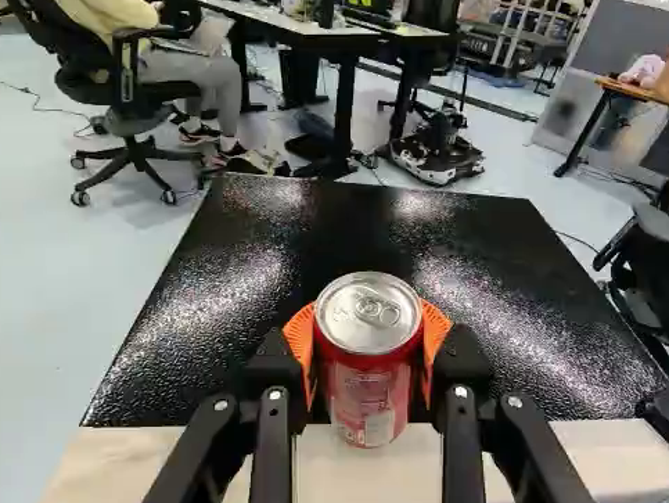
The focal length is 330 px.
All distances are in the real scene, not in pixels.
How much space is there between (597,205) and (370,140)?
5.818ft

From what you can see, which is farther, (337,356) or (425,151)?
(425,151)

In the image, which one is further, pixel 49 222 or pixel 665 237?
pixel 49 222

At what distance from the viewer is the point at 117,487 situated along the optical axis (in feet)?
0.630

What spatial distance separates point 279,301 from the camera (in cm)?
30.2

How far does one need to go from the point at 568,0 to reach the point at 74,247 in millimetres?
7206

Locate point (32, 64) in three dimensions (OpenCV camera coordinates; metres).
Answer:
(-2.865, -1.782, 3.398)

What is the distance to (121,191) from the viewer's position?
1.858 m

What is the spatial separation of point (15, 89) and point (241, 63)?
1.851 m

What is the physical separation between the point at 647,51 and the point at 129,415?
3.516m

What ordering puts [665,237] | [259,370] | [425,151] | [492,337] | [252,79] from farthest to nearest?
1. [252,79]
2. [425,151]
3. [665,237]
4. [492,337]
5. [259,370]

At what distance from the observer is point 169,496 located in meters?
0.095

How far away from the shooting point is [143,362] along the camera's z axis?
0.251 meters

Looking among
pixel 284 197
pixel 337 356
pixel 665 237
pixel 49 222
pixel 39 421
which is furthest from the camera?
pixel 49 222

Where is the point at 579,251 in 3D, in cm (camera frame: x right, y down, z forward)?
(142.7, 0.0, 178.8)

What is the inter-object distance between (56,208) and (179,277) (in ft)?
6.062

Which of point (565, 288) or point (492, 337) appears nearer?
point (492, 337)

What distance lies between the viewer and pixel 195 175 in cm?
204.5

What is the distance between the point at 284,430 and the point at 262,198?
0.345 m

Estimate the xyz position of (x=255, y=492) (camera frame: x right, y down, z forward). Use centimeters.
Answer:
(-2.2, 6.8, 9.4)

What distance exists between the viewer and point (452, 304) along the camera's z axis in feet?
1.035

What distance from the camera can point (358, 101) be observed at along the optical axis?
343.3cm

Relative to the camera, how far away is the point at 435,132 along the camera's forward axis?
223.4cm
